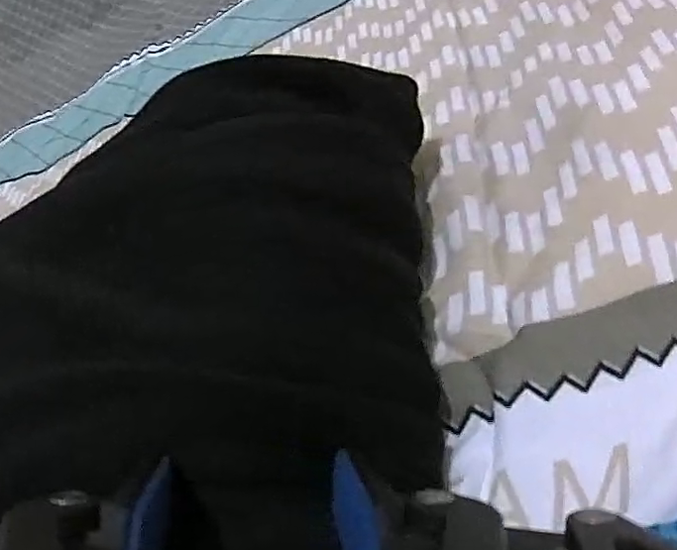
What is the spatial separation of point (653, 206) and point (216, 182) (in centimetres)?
11.4

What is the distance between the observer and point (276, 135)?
0.624 ft

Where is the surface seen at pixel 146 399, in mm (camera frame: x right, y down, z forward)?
(-38, 25, 140)

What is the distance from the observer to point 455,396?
17.9cm

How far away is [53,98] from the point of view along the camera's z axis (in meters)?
0.578

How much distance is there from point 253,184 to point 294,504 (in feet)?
0.263

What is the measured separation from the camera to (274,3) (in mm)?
452

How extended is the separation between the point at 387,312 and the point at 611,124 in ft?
0.343

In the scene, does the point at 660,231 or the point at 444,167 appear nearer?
the point at 660,231

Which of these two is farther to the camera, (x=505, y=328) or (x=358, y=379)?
(x=505, y=328)

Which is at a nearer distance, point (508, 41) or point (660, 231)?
point (660, 231)

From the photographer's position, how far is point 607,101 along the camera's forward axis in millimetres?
218

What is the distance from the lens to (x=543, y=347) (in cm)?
17.6

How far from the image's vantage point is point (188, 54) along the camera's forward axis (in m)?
0.476

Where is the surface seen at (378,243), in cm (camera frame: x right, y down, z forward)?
(0.9, -0.7, 17.0)

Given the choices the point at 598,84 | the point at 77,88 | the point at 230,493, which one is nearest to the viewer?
the point at 230,493

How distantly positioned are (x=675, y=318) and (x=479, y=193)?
0.085 meters

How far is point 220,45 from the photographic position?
45.3 centimetres

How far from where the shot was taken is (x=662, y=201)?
0.598 ft

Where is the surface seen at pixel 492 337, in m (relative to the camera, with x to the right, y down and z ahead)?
(0.040, 0.016, 0.188)

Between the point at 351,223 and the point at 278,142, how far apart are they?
0.034m

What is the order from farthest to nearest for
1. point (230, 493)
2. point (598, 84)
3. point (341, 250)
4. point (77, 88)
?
point (77, 88), point (598, 84), point (341, 250), point (230, 493)
